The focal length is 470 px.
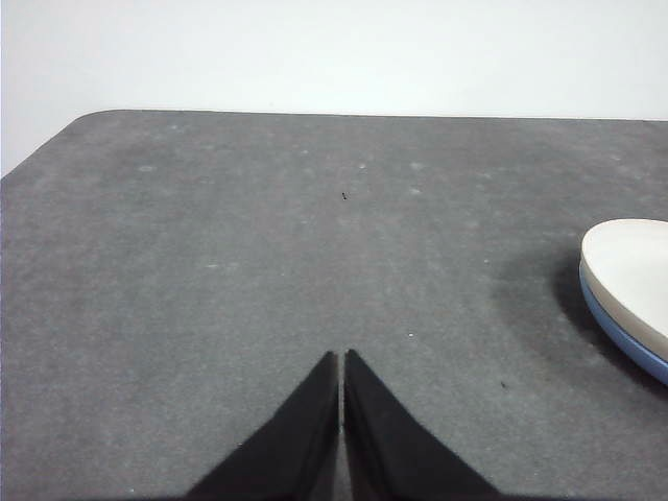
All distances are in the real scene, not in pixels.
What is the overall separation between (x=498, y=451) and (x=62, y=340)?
0.259m

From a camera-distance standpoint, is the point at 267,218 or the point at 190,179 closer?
the point at 267,218

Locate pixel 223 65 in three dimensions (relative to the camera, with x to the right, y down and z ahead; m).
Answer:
(-0.162, -0.256, 0.654)

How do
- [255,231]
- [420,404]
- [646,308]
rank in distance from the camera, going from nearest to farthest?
[420,404] < [646,308] < [255,231]

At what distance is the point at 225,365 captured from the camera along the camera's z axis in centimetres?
28.0

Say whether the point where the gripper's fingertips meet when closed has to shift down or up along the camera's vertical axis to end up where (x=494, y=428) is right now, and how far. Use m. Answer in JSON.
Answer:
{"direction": "down", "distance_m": 0.064}

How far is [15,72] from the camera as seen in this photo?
63.1 cm

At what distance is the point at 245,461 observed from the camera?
7.5 centimetres

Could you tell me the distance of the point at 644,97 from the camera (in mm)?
735

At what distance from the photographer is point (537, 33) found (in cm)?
67.0

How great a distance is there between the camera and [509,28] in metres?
0.663

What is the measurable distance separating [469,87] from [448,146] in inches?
5.73

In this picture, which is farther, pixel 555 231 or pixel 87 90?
pixel 87 90

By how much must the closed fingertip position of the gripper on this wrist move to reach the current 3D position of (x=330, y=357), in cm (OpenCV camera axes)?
(-0.4, -0.2, -0.2)

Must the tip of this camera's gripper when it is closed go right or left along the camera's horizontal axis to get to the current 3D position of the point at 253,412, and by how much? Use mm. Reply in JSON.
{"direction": "left", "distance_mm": 48}

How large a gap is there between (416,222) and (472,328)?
14.5 centimetres

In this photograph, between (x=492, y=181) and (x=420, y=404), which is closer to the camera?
(x=420, y=404)

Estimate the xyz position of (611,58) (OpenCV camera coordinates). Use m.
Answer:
(0.395, -0.283, 0.698)

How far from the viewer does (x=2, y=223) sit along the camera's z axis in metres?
0.402

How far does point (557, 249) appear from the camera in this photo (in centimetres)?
40.9

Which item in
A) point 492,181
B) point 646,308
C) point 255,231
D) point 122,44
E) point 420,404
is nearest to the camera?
point 420,404

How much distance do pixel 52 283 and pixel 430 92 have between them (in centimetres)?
55.6

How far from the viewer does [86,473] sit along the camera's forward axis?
221 millimetres

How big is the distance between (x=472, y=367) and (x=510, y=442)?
5.1cm

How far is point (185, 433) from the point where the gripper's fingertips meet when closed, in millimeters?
156

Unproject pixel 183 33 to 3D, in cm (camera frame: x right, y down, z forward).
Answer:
(-21.0, -28.7, 63.0)

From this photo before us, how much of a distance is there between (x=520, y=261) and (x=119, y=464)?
0.316 metres
